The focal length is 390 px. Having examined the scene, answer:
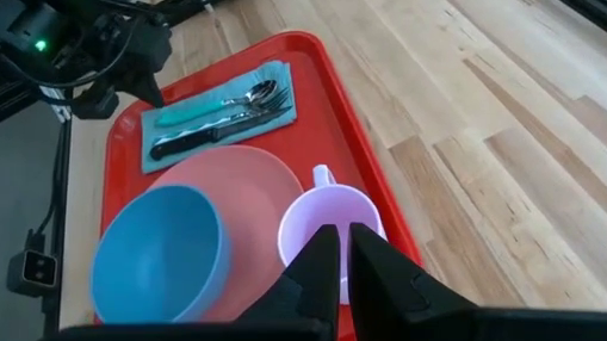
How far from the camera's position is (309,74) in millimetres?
542

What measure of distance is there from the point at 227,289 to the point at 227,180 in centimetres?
13.6

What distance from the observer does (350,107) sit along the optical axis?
46.7 centimetres

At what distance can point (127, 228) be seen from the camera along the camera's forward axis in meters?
0.42

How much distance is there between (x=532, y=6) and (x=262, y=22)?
1.294 feet

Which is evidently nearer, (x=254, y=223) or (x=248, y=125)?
(x=254, y=223)

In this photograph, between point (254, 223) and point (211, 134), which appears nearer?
point (254, 223)

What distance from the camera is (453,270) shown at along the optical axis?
1.157 feet

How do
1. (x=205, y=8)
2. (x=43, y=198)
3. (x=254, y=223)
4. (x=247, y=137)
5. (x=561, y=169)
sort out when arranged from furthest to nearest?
(x=205, y=8)
(x=43, y=198)
(x=247, y=137)
(x=254, y=223)
(x=561, y=169)

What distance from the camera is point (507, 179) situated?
0.38 metres

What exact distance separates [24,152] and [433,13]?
7.795 ft

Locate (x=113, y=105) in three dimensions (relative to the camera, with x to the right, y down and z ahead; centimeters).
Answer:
(-23.0, -7.9, 46.9)

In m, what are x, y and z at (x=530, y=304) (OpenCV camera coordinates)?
(0.189, 0.112, 0.319)

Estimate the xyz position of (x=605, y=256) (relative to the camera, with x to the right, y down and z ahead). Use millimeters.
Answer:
(252, 72, 319)

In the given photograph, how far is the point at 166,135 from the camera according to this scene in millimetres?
563

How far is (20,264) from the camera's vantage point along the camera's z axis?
1.518ft

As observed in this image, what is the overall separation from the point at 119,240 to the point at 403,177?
1.029ft

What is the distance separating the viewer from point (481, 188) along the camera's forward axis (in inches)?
15.09

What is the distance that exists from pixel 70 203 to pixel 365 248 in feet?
1.97

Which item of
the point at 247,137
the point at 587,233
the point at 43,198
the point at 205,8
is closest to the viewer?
the point at 587,233

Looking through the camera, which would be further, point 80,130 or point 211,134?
point 80,130

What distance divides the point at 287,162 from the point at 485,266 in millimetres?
243

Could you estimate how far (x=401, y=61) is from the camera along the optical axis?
1.653 ft
